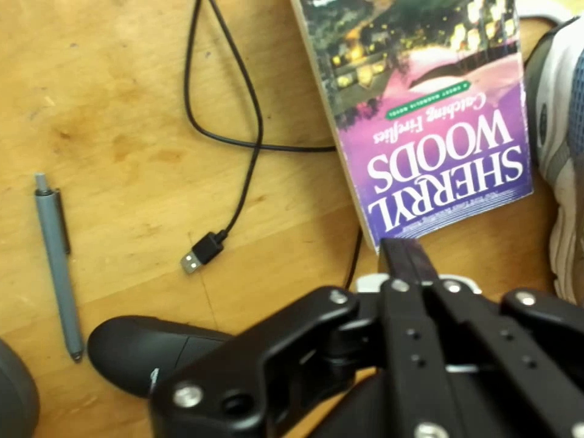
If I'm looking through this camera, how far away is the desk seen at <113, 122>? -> ~26.0 cm
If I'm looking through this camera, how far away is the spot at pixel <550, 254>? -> ~29.9 cm
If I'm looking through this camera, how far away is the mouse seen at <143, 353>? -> ~30.1 cm
